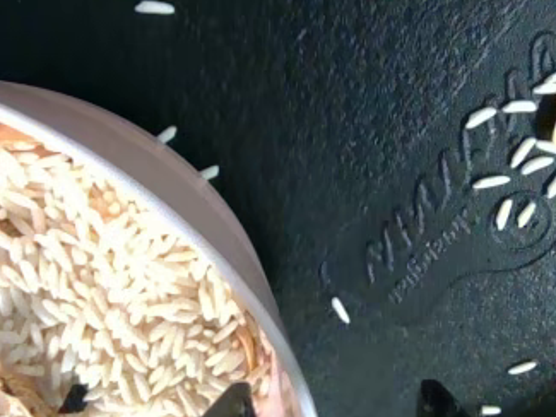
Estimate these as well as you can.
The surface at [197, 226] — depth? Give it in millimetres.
87
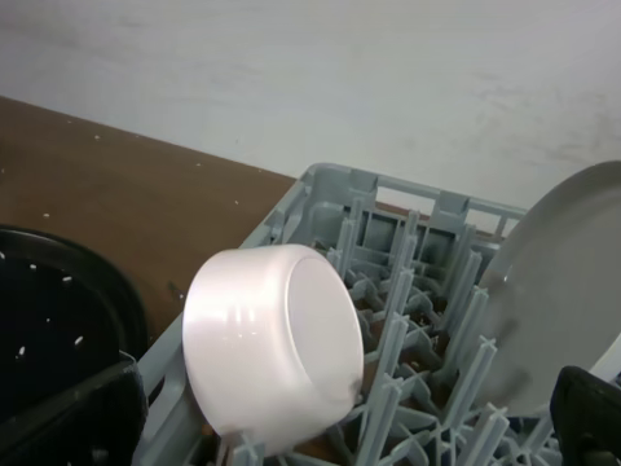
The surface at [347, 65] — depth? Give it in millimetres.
569
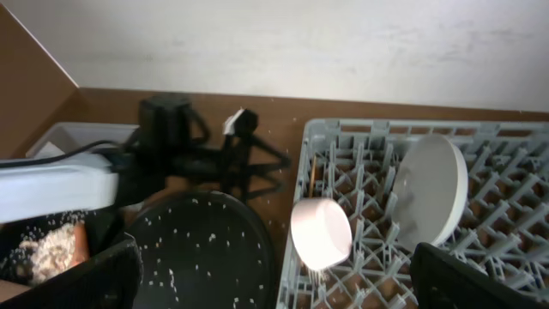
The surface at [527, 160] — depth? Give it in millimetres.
541
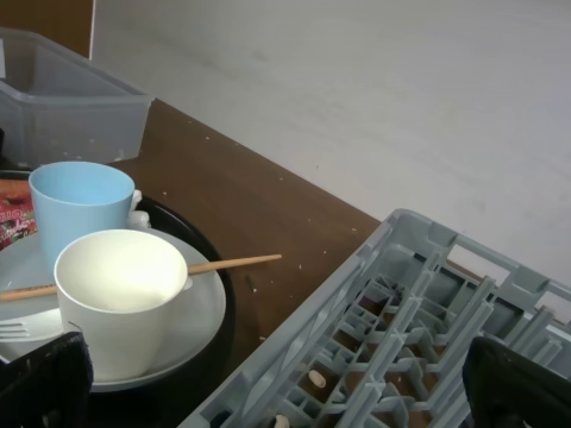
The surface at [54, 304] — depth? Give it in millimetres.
291
